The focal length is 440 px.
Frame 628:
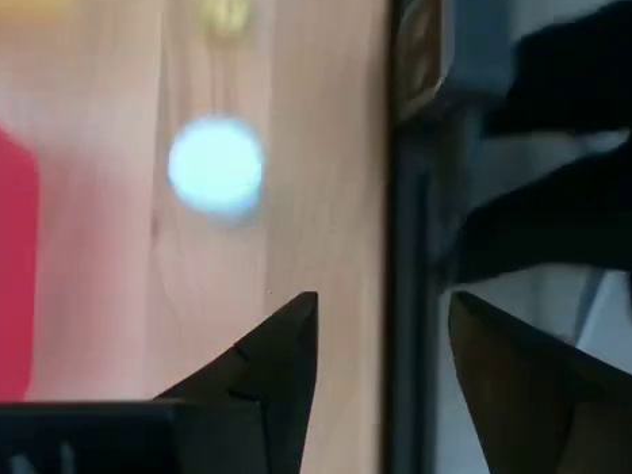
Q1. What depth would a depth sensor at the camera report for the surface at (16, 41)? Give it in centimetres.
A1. 18.2

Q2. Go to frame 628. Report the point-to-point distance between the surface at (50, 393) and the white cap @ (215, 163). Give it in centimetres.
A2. 11.2

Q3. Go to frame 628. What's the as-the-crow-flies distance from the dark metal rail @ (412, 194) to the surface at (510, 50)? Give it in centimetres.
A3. 6.9

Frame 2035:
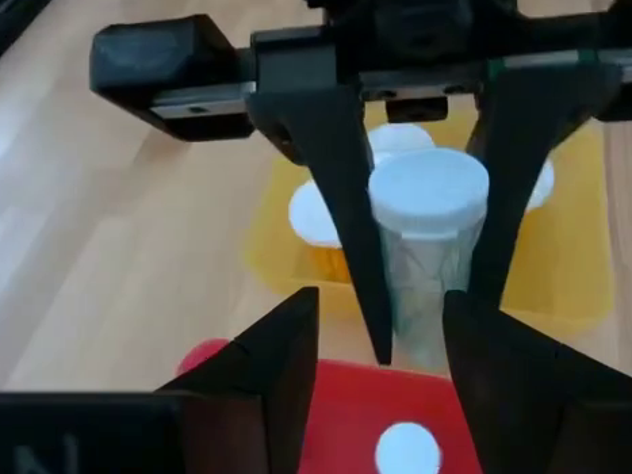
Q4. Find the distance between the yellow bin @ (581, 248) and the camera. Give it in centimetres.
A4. 24.8

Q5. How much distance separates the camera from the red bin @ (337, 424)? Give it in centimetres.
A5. 19.3

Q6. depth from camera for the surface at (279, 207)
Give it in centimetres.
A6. 26.3

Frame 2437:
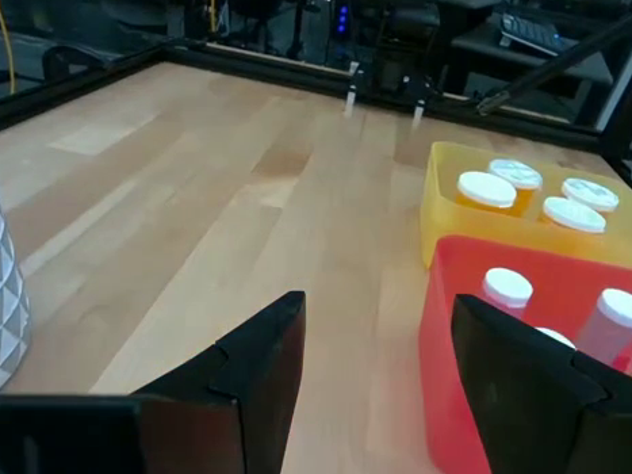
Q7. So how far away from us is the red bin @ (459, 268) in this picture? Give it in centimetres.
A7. 27.3

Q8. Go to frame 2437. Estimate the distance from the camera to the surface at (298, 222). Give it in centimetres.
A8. 38.3

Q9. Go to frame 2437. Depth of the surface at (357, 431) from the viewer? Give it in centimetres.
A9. 22.8

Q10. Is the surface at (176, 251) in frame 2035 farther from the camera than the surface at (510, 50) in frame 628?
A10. yes

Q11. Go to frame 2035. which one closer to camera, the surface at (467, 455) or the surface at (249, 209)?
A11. surface at (467, 455)

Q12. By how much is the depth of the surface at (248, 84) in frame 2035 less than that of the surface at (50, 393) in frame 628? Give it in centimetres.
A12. 5.1

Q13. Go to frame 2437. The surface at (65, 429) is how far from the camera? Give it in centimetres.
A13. 3.6

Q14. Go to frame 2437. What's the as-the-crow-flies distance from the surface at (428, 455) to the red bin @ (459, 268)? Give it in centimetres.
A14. 11.1

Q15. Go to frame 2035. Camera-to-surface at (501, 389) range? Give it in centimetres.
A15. 7.2

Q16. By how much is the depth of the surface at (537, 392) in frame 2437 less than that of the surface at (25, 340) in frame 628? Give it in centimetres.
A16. 10.5

